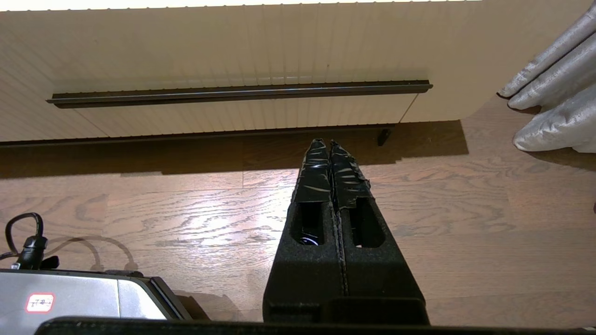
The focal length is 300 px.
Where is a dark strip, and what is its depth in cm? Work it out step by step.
Location: (180, 96)
Edges: (47, 101), (433, 86)
Apparent size = √((433 − 47)² + (101 − 86)²) = 386 px
True size ≈ 59.0 cm
Depth = focal length × true size / apparent size = 300 × 59.0 / 386 = 45.9 cm
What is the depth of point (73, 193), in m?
0.69
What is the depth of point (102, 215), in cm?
67.2
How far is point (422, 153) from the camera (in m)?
0.72
